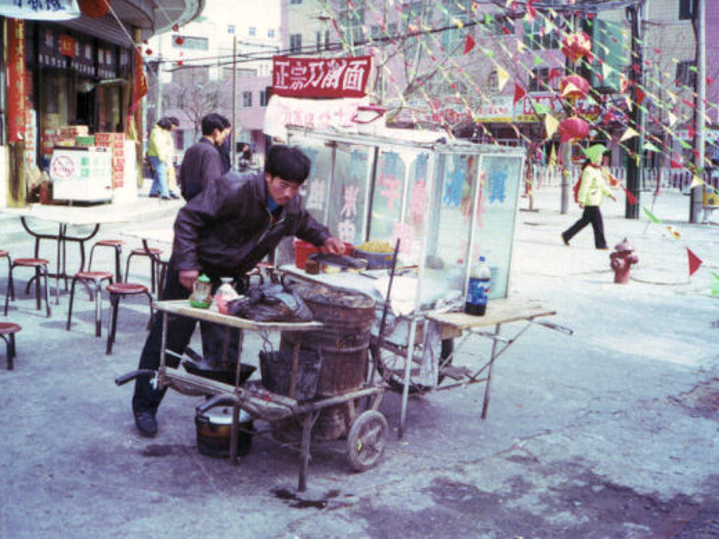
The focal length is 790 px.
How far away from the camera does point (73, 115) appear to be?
61.1ft

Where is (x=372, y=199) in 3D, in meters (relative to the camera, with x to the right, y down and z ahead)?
(0.11, -0.59, 6.65)

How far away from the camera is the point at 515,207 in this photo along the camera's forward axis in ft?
18.3

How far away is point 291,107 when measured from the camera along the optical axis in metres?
10.3

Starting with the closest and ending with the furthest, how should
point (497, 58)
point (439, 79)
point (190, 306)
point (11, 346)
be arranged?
point (190, 306) < point (11, 346) < point (497, 58) < point (439, 79)

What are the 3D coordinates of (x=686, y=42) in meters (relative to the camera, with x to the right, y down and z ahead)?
(16.16, -11.24, 39.39)

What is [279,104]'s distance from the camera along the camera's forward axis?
33.8 ft

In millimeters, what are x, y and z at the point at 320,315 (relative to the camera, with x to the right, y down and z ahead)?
(-215, 253, 4330)

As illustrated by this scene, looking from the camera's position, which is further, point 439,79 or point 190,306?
point 439,79

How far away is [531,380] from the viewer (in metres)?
6.74

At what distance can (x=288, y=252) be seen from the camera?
6.69 m

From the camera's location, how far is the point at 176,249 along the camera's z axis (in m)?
4.69

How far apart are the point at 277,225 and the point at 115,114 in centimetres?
1742

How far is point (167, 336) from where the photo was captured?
4.92 m

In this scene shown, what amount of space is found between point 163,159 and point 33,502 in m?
14.8

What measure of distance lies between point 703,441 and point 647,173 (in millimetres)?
35412

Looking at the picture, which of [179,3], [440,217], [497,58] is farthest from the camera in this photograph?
[497,58]

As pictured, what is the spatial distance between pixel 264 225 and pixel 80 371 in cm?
246

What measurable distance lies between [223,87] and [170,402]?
6336 cm

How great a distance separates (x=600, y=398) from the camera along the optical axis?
6333mm

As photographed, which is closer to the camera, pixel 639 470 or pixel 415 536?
pixel 415 536

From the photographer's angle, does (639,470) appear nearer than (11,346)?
Yes

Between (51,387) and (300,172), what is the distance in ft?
8.97
